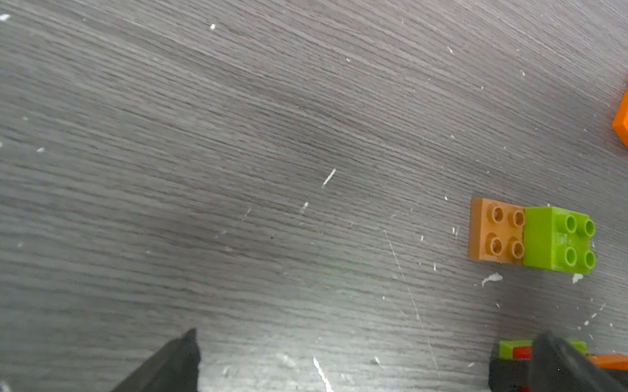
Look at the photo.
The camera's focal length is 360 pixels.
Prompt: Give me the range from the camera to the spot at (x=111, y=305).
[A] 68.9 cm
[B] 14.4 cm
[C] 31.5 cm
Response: [B] 14.4 cm

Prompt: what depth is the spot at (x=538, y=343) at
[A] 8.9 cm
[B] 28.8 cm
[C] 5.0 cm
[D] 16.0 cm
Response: [A] 8.9 cm

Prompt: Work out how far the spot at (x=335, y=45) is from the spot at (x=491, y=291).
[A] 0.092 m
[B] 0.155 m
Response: [B] 0.155 m

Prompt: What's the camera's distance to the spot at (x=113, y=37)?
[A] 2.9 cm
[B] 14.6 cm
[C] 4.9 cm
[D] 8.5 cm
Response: [B] 14.6 cm

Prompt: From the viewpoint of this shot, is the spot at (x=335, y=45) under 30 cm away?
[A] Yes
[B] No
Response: [A] Yes

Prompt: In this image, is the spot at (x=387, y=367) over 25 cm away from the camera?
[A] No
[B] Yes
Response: [A] No

